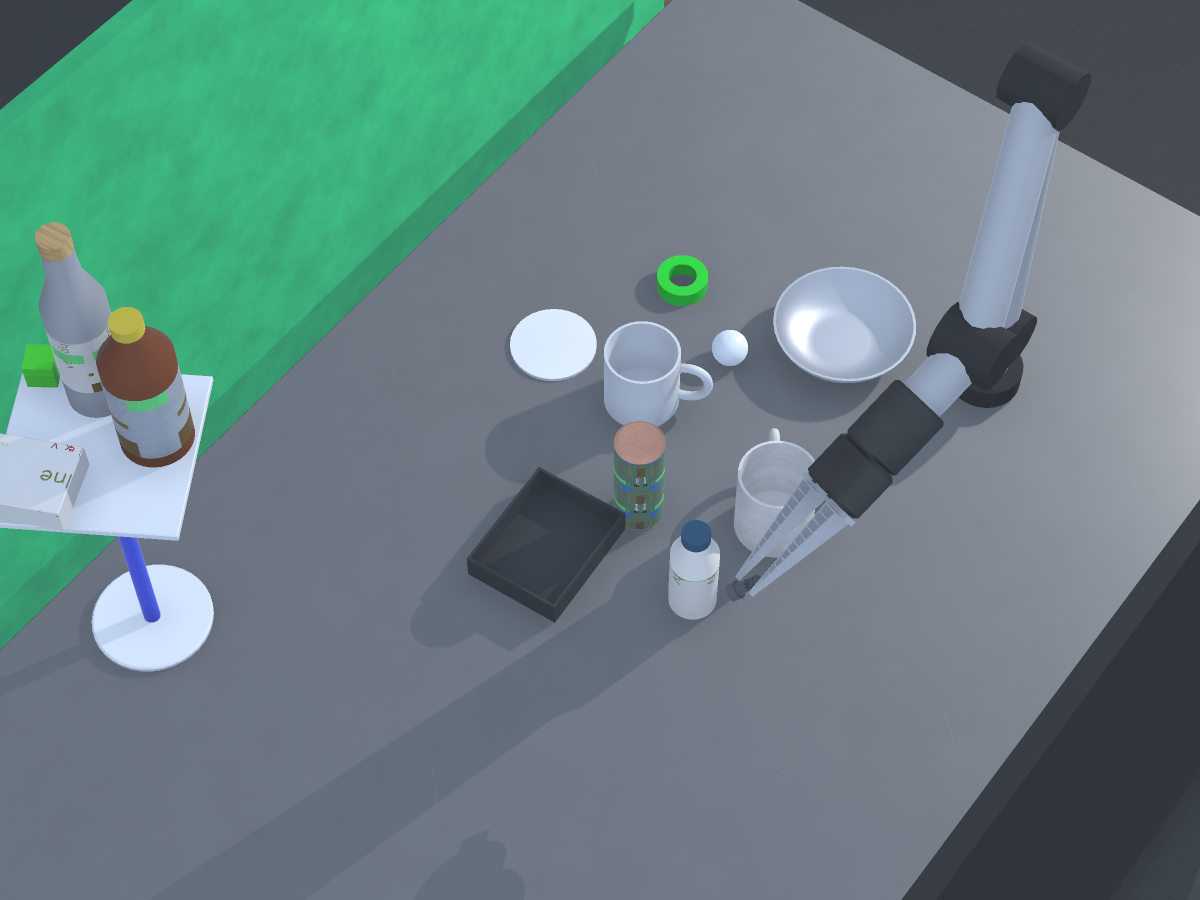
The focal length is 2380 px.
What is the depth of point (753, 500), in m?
2.43
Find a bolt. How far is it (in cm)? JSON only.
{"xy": [740, 588], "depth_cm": 226.7}
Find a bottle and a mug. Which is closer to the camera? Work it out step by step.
Bottle: at (73, 319), depth ≈ 209.5 cm
Mug: at (646, 374), depth ≈ 262.8 cm
Depths: 209.5 < 262.8
Answer: bottle
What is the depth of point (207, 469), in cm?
256.4
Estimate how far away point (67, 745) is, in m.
2.38
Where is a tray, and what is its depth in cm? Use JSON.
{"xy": [546, 544], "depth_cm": 250.7}
